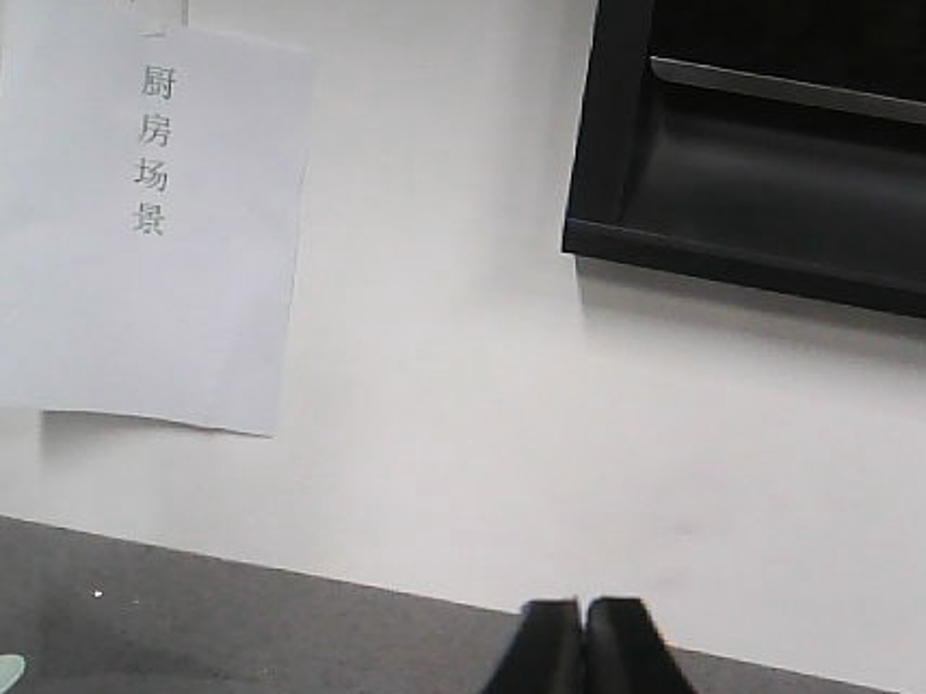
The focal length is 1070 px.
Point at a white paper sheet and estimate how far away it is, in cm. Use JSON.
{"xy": [148, 150], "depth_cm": 75.7}
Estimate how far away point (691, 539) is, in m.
0.830
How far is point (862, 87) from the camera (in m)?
0.679
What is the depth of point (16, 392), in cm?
79.4
